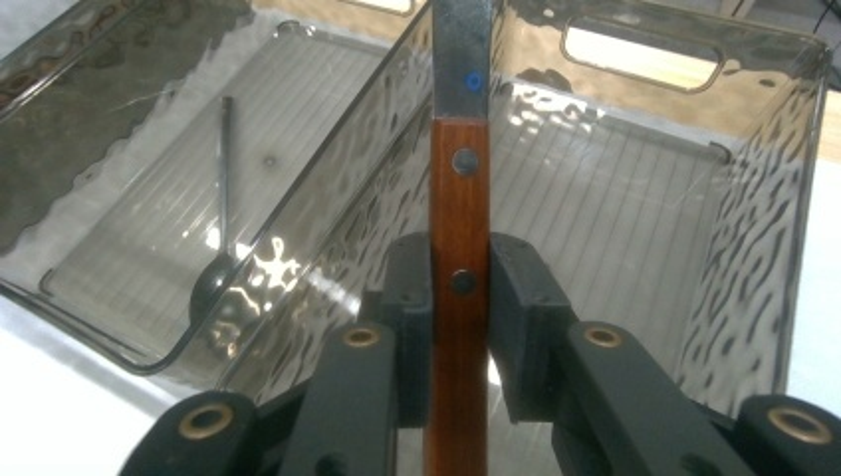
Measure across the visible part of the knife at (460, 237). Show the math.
True size ≈ 1.1 cm
Edge pixels: (431, 237), (489, 238)
Apparent size = sqrt((489 - 431)^2 + (238 - 237)^2) = 58 px
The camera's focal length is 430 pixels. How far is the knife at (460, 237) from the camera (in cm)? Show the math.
Distance = focal length * true size / apparent size = 430 * 1.1 / 58 = 8.2 cm
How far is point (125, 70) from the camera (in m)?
0.247
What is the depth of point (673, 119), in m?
0.267
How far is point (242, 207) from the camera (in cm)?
26.1
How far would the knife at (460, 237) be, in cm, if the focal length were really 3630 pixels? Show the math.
Distance = focal length * true size / apparent size = 3630 * 1.1 / 58 = 68.8 cm
